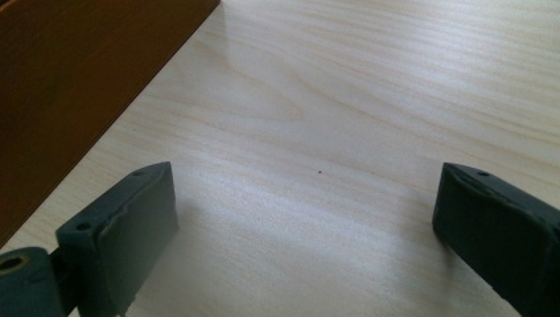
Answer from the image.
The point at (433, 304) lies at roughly 9.0 centimeters from the camera.
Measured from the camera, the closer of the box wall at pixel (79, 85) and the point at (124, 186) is the point at (124, 186).
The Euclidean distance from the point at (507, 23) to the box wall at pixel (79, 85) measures 20.5 centimeters.
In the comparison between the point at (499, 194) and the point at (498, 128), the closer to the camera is the point at (499, 194).
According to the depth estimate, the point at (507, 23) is 15.2 centimeters from the camera.
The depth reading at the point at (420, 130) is 12.0 centimeters.
